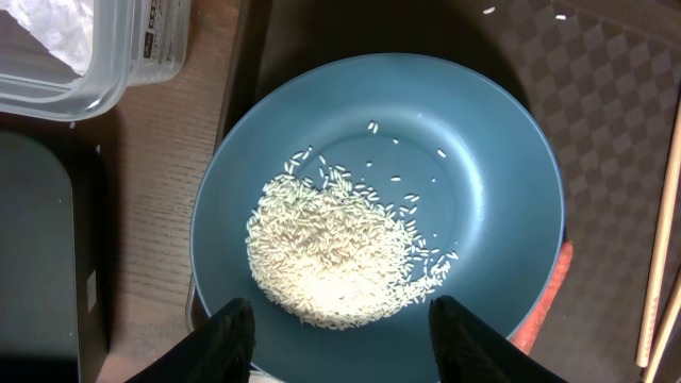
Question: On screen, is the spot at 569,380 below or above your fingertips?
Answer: The spot at 569,380 appears below the fingertips in the photo.

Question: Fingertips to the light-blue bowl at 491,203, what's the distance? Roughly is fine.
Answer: Around 6in to the light-blue bowl at 491,203.

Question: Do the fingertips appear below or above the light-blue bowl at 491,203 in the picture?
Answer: The fingertips appear below the light-blue bowl at 491,203 in the picture.

